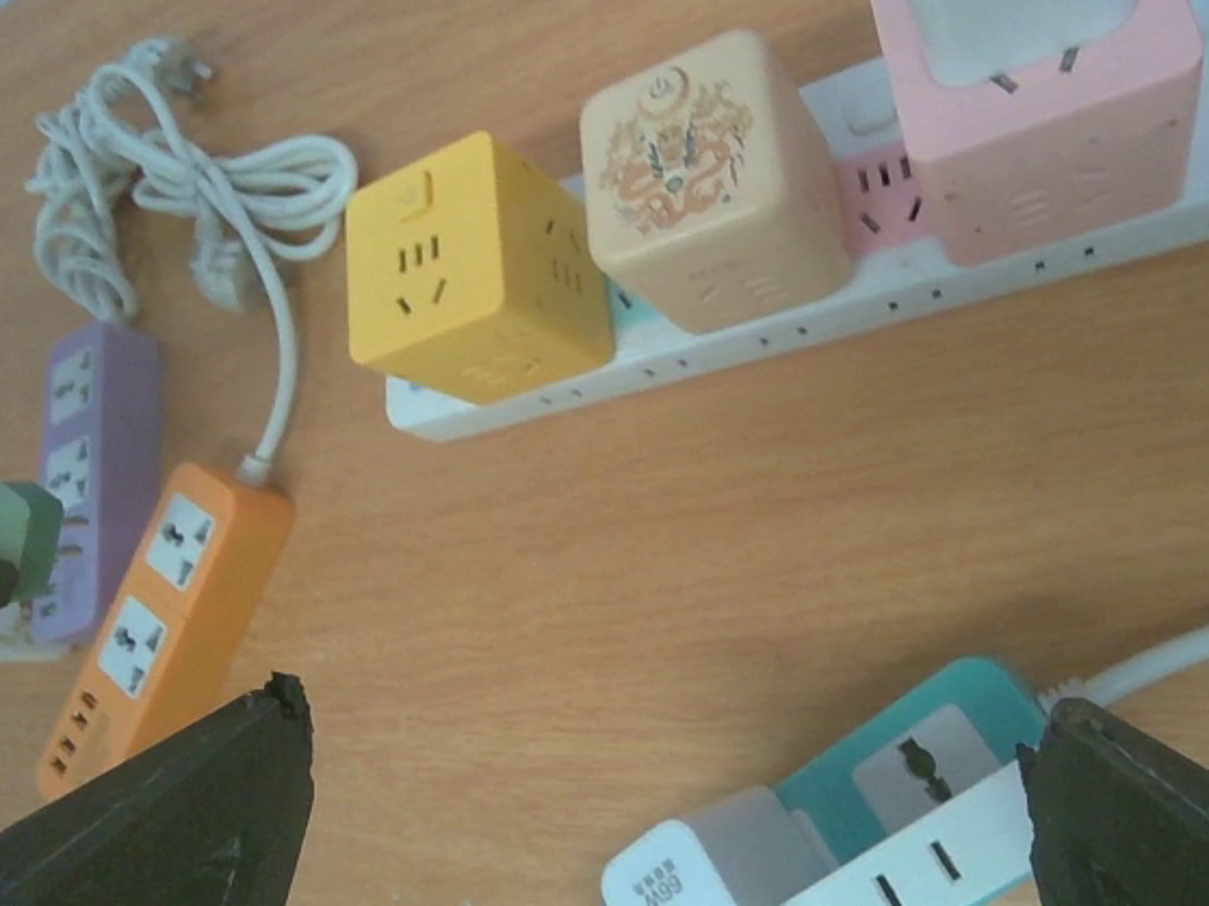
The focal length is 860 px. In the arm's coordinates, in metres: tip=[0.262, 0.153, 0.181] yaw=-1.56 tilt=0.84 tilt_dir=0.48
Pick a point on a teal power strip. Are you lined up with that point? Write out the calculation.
Teal power strip: at (960, 727)
Where the gripper would land, going straight down: (922, 708)
Gap right in the image ≈ 0.009 m
Gap up in the image ≈ -0.004 m
Image right, in the arm's axes = (cos(yaw), sin(yaw)) = (cos(-1.56), sin(-1.56)) = (0.011, -1.000)
Image up, in the arm's axes = (-sin(yaw), cos(yaw)) = (1.000, 0.011)
Move = gap right × image right + gap up × image up = 0.009 × (0.011, -1.000) + (-0.004) × (1.000, 0.011) = (-0.004, -0.009) m
Target = tip + move = (0.262, 0.153) + (-0.004, -0.009) = (0.258, 0.144) m
Length of the move = √((-0.004)² + (-0.009)²) = 0.010 m
Lined up (within 0.02 m)? 0.010 < 0.02, so yes
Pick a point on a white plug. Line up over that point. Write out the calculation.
White plug: at (965, 852)
Where the gripper would land, going straight down: (922, 708)
Gap right in the image ≈ 0.017 m
Gap up in the image ≈ -0.023 m
Image right, in the arm's axes = (cos(yaw), sin(yaw)) = (cos(-1.56), sin(-1.56)) = (0.011, -1.000)
Image up, in the arm's axes = (-sin(yaw), cos(yaw)) = (1.000, 0.011)
Move = gap right × image right + gap up × image up = 0.017 × (0.011, -1.000) + (-0.023) × (1.000, 0.011) = (-0.023, -0.017) m
Target = tip + move = (0.262, 0.153) + (-0.023, -0.017) = (0.239, 0.136) m
Length of the move = √((-0.023)² + (-0.017)²) = 0.029 m
Lined up before the move (within 0.02 m)? 0.029 ≥ 0.02, so no
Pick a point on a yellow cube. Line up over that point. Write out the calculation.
Yellow cube: at (475, 282)
Where the gripper would land, going straight down: (922, 708)
Gap right in the image ≈ -0.100 m
Gap up in the image ≈ 0.114 m
Image right, in the arm's axes = (cos(yaw), sin(yaw)) = (cos(-1.56), sin(-1.56)) = (0.011, -1.000)
Image up, in the arm's axes = (-sin(yaw), cos(yaw)) = (1.000, 0.011)
Move = gap right × image right + gap up × image up = -0.100 × (0.011, -1.000) + 0.114 × (1.000, 0.011) = (0.113, 0.101) m
Target = tip + move = (0.262, 0.153) + (0.113, 0.101) = (0.375, 0.254) m
Length of the move = √(0.113² + 0.101²) = 0.152 m
Lined up before the move (within 0.02 m)? 0.152 ≥ 0.02, so no
